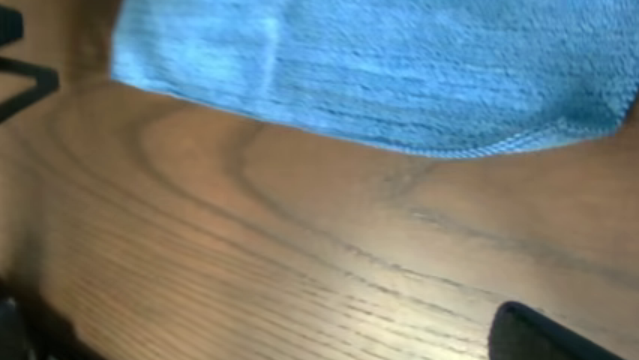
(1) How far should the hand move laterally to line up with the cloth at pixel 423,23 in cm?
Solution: The left-right offset of the cloth at pixel 423,23 with respect to the end effector is 7.0 centimetres to the right.
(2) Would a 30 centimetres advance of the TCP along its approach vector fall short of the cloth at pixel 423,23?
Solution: nope
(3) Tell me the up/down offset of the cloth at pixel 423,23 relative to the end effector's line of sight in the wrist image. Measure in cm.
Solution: In the wrist camera image, the vertical offset of the cloth at pixel 423,23 from the gripper's pointing line is 4.0 centimetres up.
